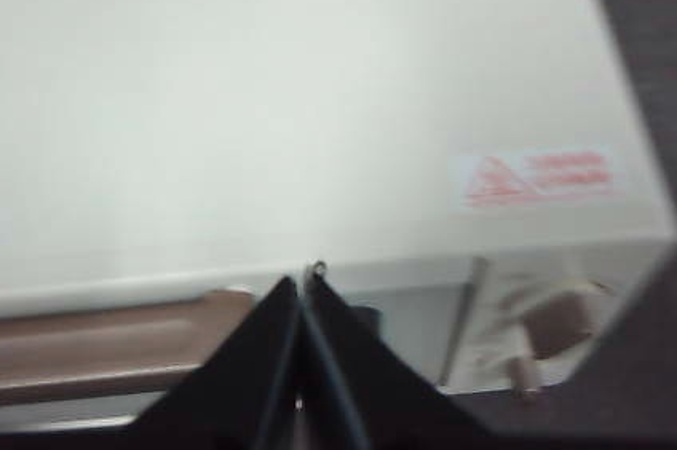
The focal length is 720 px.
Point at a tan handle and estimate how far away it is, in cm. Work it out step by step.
Position in the image: (125, 348)
Edge pixels: (49, 316), (57, 400)
Apparent size = sqrt((57 - 49)^2 + (400 - 316)^2) = 84 px
Physical size ≈ 2.8 cm
Distance = focal length * physical size / apparent size = 720 * 2.8 / 84 = 24.0 cm
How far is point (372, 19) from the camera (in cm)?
30.1
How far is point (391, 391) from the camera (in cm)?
8.9
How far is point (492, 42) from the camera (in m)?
0.290
